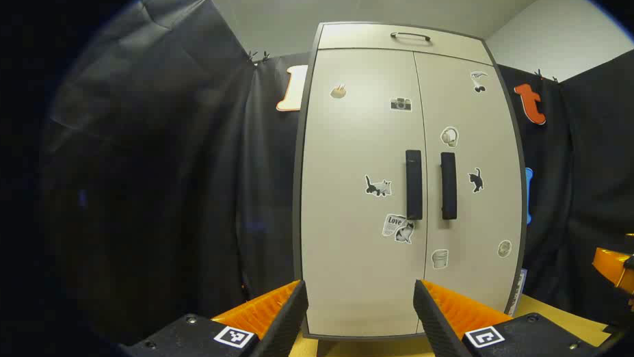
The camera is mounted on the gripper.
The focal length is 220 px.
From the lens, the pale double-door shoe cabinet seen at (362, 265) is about 38 cm away.
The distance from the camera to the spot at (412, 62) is 43 cm.
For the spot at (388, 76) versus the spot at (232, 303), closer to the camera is the spot at (388, 76).
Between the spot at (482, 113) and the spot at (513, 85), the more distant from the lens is the spot at (513, 85).
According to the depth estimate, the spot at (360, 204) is 40 cm from the camera.
